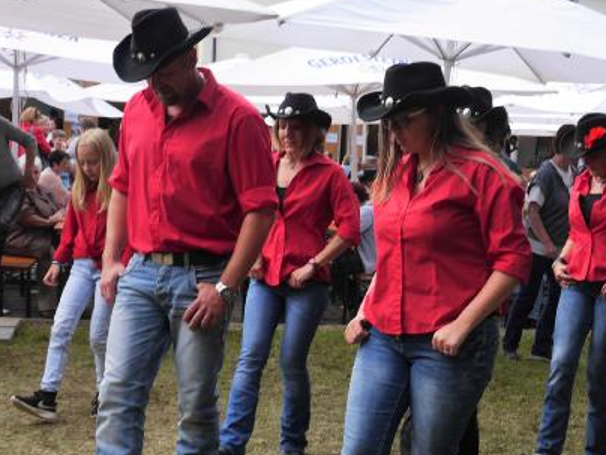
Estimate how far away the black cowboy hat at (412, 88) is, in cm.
290.8
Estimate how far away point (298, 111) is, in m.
4.151
